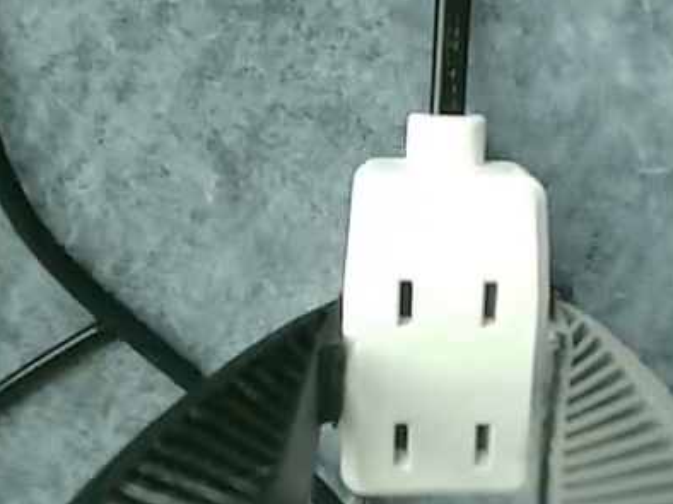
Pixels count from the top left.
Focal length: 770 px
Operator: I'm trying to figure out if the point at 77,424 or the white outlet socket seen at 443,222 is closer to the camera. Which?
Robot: The white outlet socket seen at 443,222.
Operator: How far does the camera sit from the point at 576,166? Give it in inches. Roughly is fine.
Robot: Approximately 5 in.
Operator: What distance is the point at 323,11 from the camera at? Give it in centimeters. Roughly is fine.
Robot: Approximately 12 cm.
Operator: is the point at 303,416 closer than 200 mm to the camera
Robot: Yes.
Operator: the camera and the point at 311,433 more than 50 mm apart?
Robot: Yes.
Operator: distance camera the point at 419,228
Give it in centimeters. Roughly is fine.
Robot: Approximately 11 cm.
